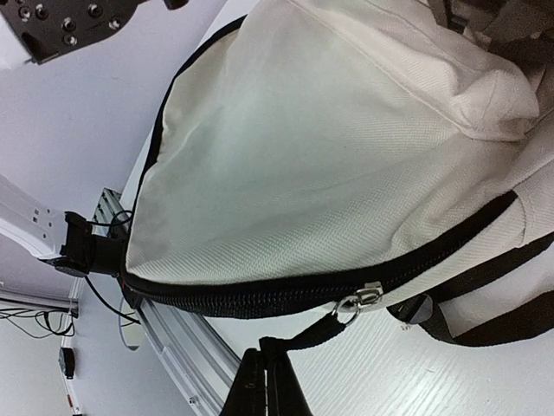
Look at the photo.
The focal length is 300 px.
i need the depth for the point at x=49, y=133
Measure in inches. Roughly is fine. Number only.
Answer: 18
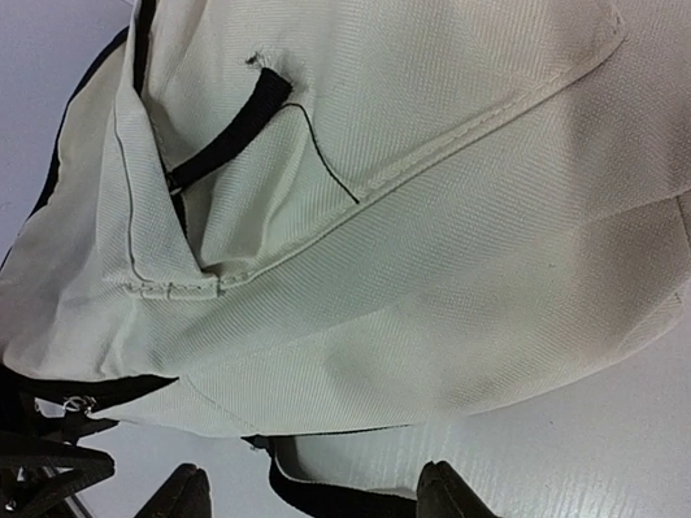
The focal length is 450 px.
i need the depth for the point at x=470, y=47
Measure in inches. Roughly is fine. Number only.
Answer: 4
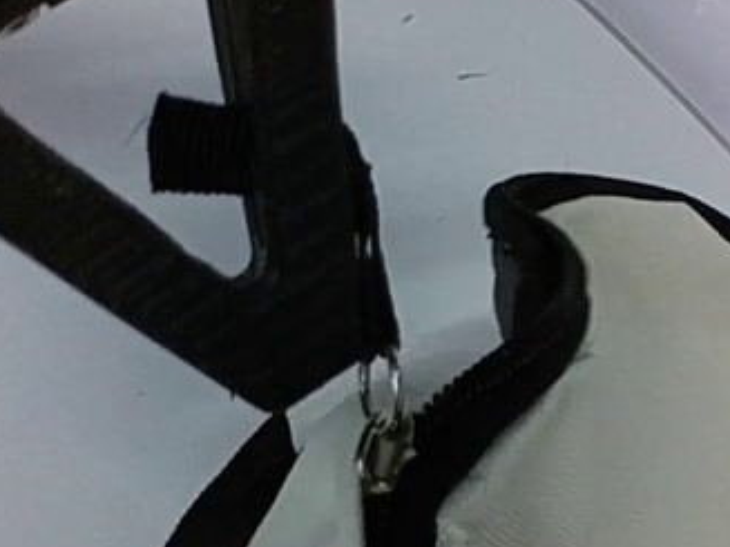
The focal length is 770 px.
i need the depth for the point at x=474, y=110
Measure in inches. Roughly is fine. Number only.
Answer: 17
